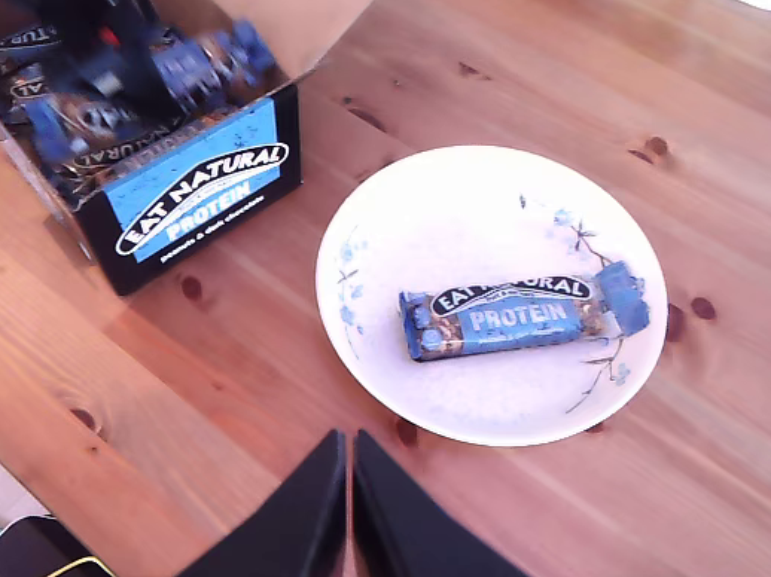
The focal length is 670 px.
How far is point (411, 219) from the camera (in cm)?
42.6
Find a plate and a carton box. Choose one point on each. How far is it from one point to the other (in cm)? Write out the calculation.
Plate: pixel (457, 216), depth ≈ 43.2 cm
Carton box: pixel (151, 217), depth ≈ 36.8 cm
Offset in the image plane ≈ 17.9 cm
Depth offset = 43.2 − 36.8 = 6.4 cm
Total distance = √(offset in the image plane² + depth offset²) = √(17.9² + 6.4²) = 19.0 cm
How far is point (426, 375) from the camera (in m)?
0.38
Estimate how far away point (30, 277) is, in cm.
41.8
